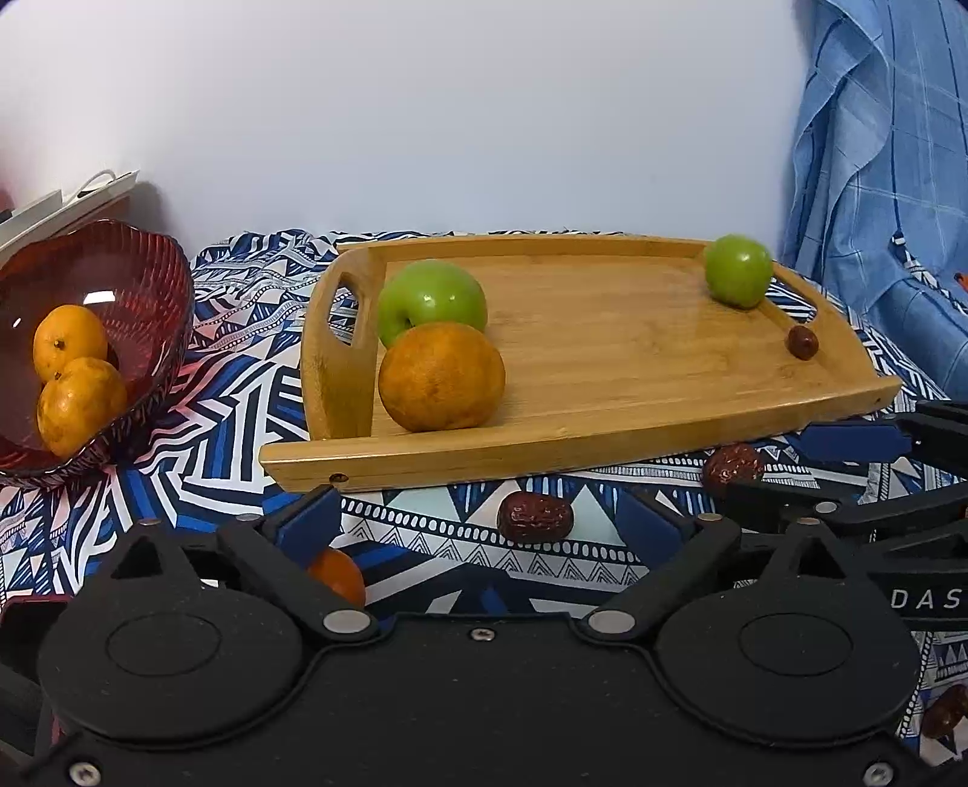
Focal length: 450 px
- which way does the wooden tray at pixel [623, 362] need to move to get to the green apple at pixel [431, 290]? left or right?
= left
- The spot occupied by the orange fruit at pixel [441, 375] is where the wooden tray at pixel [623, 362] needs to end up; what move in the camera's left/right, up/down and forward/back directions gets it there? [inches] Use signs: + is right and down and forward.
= [-3.7, 0.4, -3.3]
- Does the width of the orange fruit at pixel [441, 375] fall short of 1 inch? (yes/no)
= no
